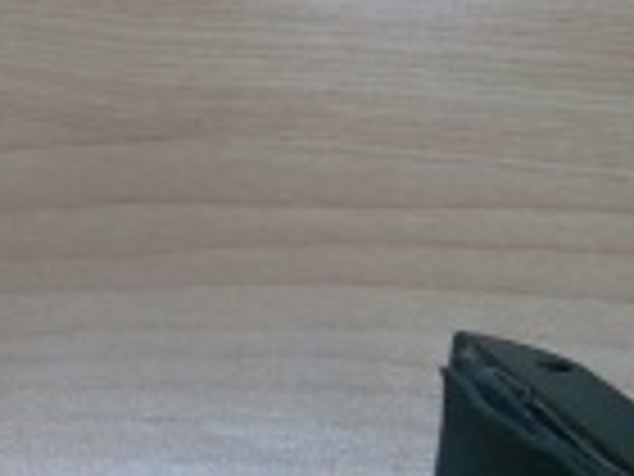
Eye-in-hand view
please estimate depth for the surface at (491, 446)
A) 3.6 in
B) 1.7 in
A) 3.6 in
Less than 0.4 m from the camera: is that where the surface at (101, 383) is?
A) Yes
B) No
A) Yes
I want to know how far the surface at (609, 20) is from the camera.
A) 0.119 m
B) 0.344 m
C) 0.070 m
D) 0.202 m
D) 0.202 m
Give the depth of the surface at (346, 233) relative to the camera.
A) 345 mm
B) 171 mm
B) 171 mm
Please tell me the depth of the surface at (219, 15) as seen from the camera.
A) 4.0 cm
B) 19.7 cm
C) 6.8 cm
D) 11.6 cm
B) 19.7 cm
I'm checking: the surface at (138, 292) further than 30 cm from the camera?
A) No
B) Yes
A) No
